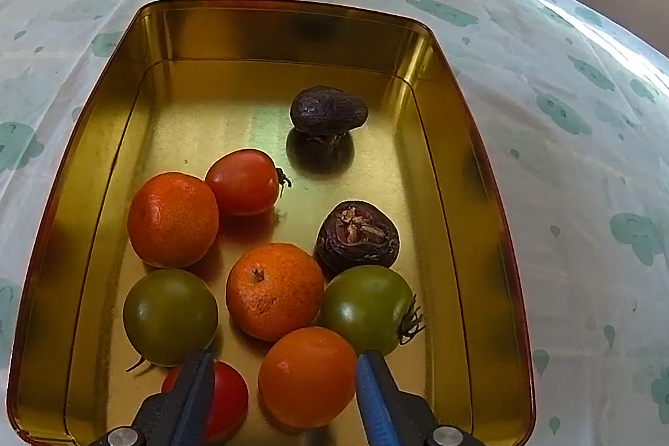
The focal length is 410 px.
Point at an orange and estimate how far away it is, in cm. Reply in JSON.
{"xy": [275, 288], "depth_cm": 14.3}
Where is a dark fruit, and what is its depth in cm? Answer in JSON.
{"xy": [355, 235], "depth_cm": 16.7}
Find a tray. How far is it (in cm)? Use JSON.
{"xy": [202, 81], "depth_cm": 23.1}
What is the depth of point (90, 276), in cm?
17.0
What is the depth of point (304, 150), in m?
0.213
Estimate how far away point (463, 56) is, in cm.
27.7
